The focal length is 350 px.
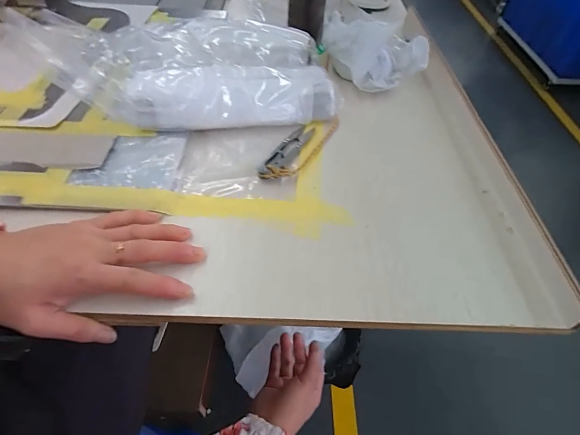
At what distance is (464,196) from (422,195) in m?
0.041

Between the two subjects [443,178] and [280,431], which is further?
[443,178]

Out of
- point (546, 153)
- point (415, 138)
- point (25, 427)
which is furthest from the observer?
point (546, 153)

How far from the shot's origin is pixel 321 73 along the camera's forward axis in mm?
424

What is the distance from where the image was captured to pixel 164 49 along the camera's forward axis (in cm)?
40.2

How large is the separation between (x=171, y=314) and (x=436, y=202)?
0.280m

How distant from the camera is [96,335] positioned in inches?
10.23

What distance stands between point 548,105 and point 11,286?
250.7cm

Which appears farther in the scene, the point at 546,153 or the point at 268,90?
the point at 546,153

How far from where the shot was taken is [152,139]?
1.213 feet

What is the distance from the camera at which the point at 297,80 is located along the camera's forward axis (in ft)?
1.346

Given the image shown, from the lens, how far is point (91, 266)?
246mm

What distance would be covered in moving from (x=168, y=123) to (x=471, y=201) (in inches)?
12.74

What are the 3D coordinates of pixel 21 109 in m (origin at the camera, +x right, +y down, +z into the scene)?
(-0.299, -0.120, 0.390)

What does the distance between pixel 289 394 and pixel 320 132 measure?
0.951ft

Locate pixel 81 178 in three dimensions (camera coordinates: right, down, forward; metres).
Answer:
(-0.196, -0.036, 0.329)

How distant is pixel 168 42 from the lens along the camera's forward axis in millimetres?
411

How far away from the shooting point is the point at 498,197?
0.342 metres

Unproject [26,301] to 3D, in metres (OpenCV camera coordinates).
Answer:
(-0.173, 0.055, 0.230)

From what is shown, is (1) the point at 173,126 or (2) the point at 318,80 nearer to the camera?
(1) the point at 173,126

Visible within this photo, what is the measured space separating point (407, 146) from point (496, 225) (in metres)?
0.141

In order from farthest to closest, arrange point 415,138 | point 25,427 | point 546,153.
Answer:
point 546,153, point 415,138, point 25,427

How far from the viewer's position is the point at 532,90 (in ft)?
6.851
